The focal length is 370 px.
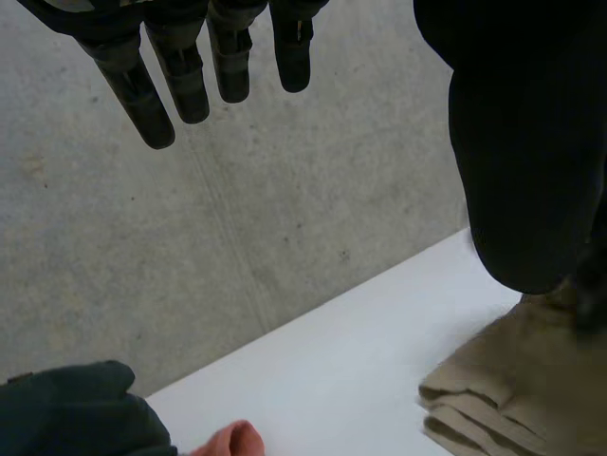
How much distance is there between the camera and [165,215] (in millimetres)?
643

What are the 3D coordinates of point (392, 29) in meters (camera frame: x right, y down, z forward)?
(0.209, -0.480, 0.883)

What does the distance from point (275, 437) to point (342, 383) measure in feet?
0.323

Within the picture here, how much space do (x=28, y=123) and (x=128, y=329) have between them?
1.160 feet

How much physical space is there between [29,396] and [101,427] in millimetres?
46

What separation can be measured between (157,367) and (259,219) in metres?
0.312

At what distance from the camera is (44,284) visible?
1.845 feet

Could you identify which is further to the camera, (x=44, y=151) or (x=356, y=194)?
(x=356, y=194)

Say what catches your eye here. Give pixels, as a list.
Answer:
- shorts (493, 389)

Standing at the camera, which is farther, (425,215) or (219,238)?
(425,215)

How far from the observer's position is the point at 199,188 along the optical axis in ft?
2.202

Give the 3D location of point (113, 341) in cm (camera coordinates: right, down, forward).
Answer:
(-31.0, 17.9, 59.9)

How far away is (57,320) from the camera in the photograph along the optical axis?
1.862 ft

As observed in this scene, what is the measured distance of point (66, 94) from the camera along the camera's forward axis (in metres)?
0.587

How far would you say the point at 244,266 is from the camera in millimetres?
700

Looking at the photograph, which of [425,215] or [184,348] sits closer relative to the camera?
[184,348]

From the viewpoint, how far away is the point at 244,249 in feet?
2.303

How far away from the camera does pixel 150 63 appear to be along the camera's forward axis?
2.106ft
